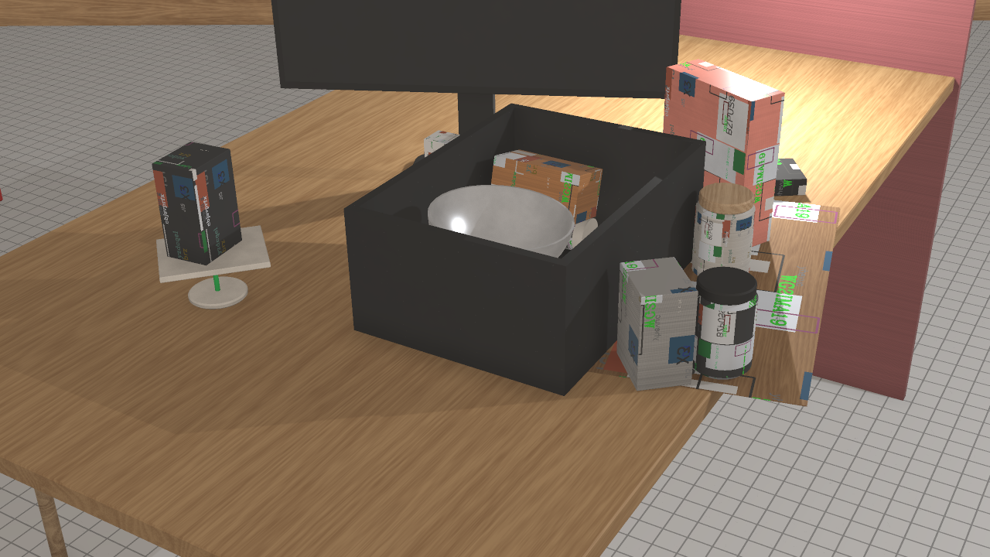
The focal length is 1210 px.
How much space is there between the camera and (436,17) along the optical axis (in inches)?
70.43

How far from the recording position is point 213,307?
1575 mm

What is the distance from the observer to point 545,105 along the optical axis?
220.6 cm

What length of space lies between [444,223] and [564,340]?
0.261 m

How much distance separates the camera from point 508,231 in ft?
5.108

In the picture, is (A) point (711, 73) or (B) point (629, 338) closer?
(B) point (629, 338)

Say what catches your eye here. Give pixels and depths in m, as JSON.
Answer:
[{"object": "box", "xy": [551, 179], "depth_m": 1.626}]

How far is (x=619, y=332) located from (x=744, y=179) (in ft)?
1.103

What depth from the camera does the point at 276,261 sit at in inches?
66.65

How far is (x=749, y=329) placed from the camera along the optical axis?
1.382 m

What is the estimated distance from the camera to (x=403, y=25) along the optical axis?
180.1 cm

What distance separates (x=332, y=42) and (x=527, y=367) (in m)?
0.691

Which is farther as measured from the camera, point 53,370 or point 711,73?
point 711,73

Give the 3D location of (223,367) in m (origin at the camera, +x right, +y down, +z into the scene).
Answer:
(-0.328, 0.107, 1.456)

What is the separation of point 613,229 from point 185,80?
11.502 feet

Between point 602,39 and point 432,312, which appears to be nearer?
point 432,312

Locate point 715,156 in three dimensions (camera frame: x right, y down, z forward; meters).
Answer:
(0.306, -0.169, 1.672)

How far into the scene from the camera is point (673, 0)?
68.24 inches
